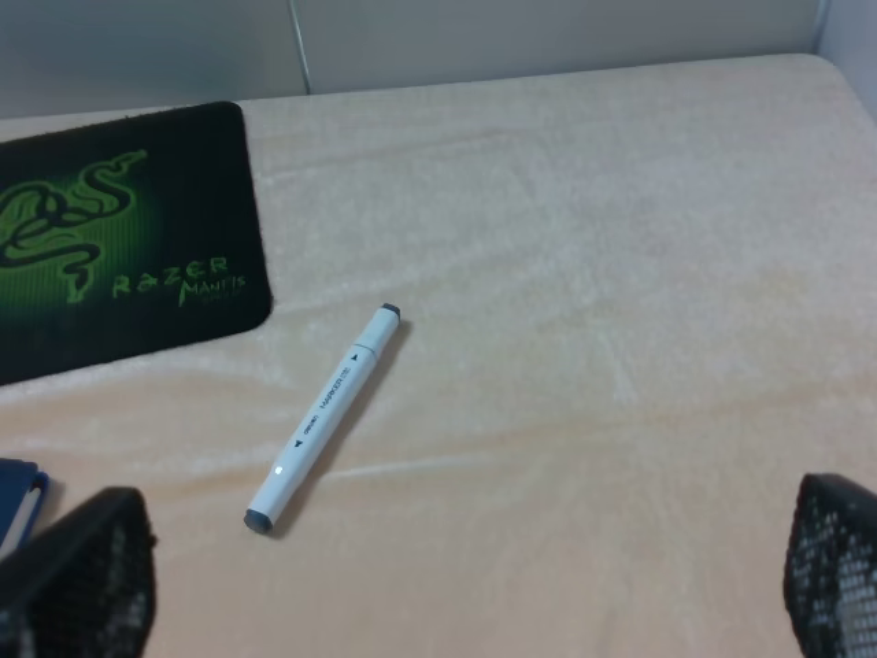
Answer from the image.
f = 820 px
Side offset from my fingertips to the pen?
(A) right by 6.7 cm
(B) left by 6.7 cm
B

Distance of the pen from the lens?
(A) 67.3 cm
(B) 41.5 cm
B

